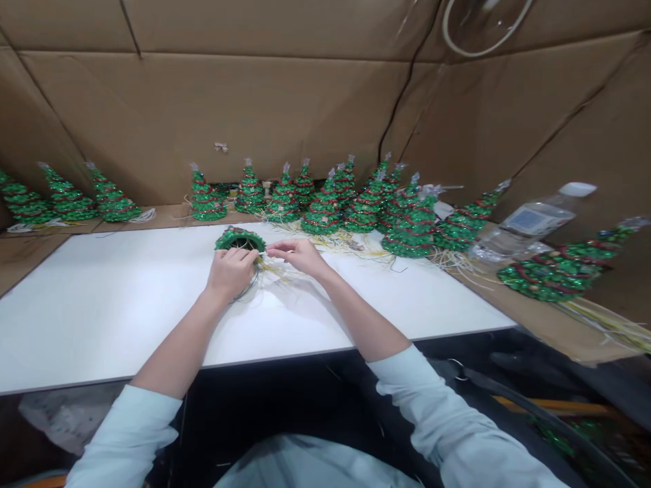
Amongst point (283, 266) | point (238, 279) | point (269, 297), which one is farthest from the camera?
point (283, 266)

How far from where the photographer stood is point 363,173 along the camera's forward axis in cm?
81.3

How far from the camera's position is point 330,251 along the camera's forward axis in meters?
0.523

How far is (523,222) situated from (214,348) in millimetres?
620

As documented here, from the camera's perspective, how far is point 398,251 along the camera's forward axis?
541mm

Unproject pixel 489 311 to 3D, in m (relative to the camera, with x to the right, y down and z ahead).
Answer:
(0.262, 0.149, 0.446)

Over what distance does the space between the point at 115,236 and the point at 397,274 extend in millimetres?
679

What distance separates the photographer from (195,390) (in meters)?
0.319

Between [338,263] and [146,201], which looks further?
[146,201]

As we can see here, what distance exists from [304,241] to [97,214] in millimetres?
637

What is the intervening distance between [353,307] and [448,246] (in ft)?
1.195

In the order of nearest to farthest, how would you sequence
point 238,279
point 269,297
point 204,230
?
point 238,279, point 269,297, point 204,230

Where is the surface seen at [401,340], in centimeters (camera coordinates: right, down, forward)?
(9.0, 16.1, 30.9)

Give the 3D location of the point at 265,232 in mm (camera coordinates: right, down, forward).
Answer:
(-162, -42, 561)

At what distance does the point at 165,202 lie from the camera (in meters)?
0.596

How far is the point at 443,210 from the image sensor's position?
79.3 cm

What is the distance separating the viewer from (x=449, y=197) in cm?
69.3

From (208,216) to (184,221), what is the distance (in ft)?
0.238

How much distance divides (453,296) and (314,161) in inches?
23.42

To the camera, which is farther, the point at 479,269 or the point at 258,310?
the point at 479,269

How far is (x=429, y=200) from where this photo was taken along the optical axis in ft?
1.575

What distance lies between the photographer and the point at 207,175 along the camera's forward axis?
1.938 feet
